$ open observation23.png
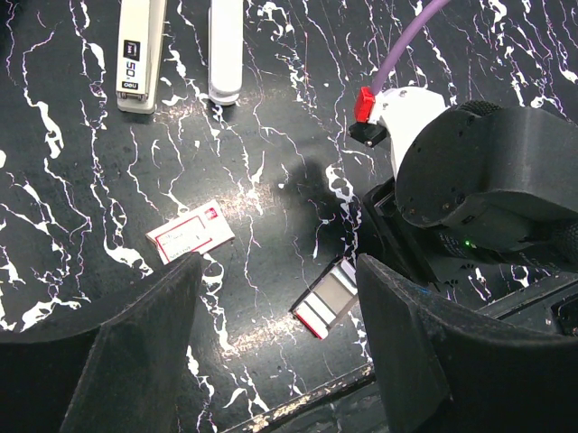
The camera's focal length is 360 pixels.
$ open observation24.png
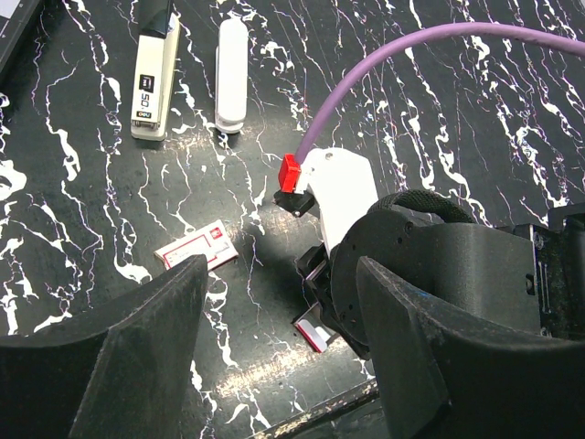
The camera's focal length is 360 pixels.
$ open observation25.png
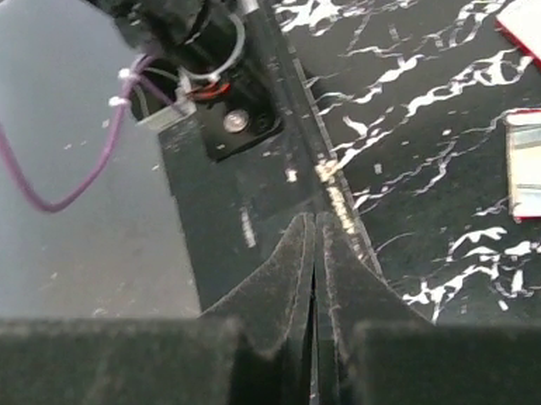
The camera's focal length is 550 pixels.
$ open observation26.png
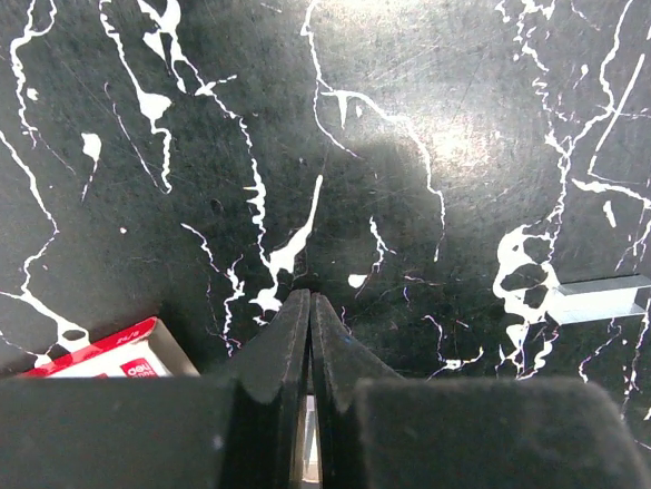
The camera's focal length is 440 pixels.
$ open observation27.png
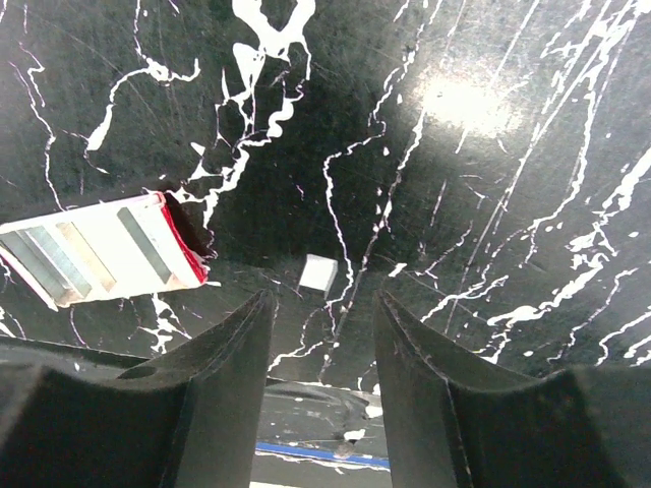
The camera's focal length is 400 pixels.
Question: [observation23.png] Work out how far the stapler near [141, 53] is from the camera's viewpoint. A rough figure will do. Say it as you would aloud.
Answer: thirty centimetres

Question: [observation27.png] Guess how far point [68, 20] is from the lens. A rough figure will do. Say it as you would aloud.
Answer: eleven centimetres

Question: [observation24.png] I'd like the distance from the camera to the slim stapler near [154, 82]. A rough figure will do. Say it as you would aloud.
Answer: thirty-three centimetres

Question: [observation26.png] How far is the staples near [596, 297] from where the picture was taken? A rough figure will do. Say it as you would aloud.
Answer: seventeen centimetres

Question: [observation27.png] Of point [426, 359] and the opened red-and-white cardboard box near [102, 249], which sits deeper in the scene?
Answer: the opened red-and-white cardboard box near [102, 249]

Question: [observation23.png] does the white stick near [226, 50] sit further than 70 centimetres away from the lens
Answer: no

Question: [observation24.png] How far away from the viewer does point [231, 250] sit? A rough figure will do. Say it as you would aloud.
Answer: thirty-four centimetres

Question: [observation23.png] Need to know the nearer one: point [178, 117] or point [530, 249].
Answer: point [530, 249]

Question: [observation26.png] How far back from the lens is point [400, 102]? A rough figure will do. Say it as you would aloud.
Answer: thirteen centimetres

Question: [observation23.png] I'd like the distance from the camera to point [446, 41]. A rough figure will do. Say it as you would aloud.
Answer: forty-four centimetres

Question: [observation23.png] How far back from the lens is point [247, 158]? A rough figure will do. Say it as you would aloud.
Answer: thirty-five centimetres

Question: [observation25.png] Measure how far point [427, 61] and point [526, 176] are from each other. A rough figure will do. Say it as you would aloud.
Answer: twelve centimetres

